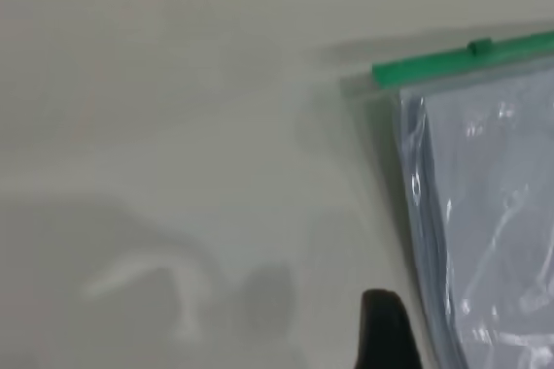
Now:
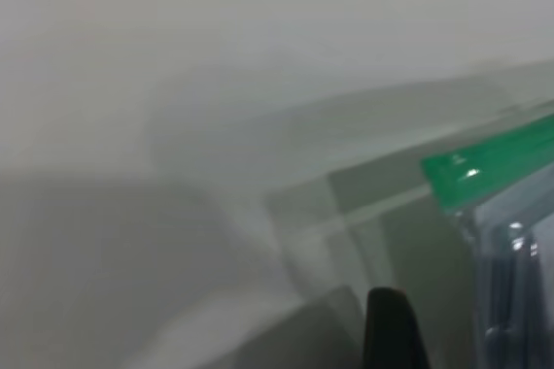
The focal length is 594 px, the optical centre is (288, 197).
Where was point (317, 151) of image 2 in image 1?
[335, 85]
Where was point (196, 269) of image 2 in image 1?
[274, 135]
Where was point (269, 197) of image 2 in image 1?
[310, 105]
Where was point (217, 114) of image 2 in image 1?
[285, 65]
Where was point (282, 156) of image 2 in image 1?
[317, 86]
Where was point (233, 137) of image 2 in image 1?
[293, 76]
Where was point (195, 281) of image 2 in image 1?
[274, 140]
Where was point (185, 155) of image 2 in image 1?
[270, 83]
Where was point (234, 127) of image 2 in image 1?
[293, 71]
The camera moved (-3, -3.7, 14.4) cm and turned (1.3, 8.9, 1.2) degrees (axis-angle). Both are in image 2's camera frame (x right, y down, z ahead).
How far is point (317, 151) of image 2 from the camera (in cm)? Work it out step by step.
Same point in image 1: (335, 85)
Lens distortion: small
Corrected for the turn = (335, 85) rotated by (-1.3, -8.9, -1.2) degrees = (240, 99)
Parallax in x = 240 − 317 = -77 px
Pixels from centre = 240 − 288 = -48 px
Depth = (focal length × move right − pixels from centre × move ahead) / parallax = (594 × (-3) − (-48) × 14.4) / (-77) = (-1782 − (-691.2)) / (-77) = -1090.8 / (-77) = 14.2 cm
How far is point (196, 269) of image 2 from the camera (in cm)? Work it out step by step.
Same point in image 1: (274, 135)
Lens distortion: small
Corrected for the turn = (274, 135) rotated by (-1.3, -8.9, -1.2) degrees = (180, 149)
Parallax in y = 149 − 269 = -120 px
Pixels from centre = 149 − 197 = -48 px
Depth = (focal length × move down − pixels from centre × move ahead) / parallax = (594 × (-3.7) − (-48) × 14.4) / (-120) = (-2197.8 − (-691.2)) / (-120) = -1506.6 / (-120) = 12.6 cm
